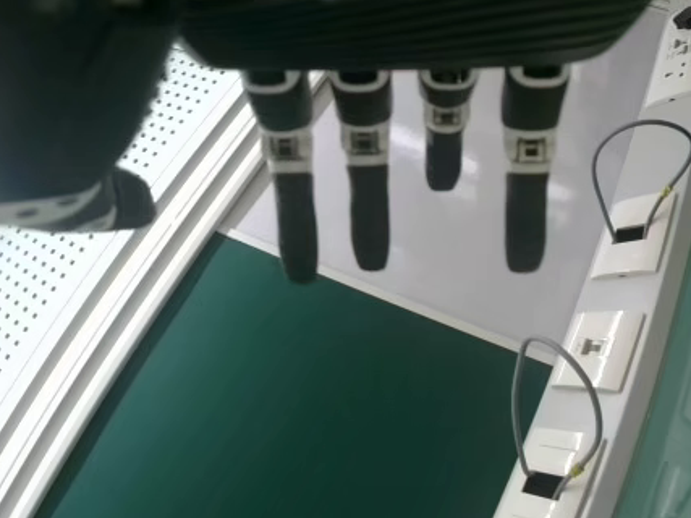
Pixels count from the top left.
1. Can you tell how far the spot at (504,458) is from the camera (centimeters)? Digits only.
64.5
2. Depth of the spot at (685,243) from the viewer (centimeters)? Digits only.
59.6
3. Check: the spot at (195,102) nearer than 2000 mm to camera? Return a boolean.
true
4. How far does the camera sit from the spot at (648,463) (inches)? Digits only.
18.5
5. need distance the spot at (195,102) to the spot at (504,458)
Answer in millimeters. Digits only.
723
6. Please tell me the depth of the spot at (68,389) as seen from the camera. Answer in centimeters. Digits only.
74.7
